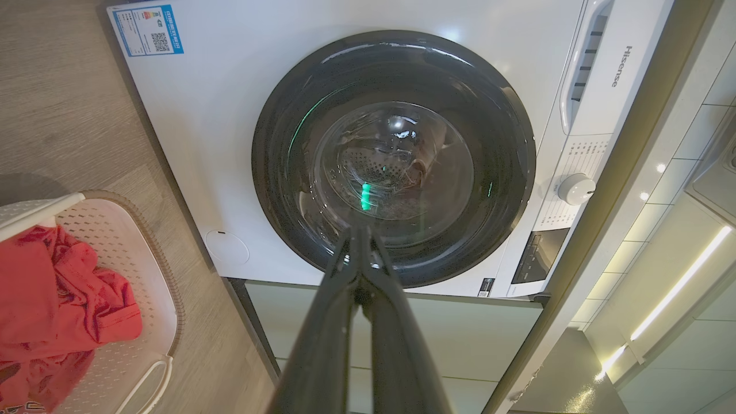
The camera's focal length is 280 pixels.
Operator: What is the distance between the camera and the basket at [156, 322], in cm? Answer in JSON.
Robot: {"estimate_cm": 44.4}
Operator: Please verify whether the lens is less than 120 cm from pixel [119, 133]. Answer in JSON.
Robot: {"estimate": true}
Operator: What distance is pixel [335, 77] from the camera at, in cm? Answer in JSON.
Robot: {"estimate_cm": 40.6}
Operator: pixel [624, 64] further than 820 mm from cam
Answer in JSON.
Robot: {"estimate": false}
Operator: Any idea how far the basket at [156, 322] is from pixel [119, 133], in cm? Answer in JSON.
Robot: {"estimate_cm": 33.5}
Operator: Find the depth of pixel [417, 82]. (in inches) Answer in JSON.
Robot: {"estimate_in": 15.7}
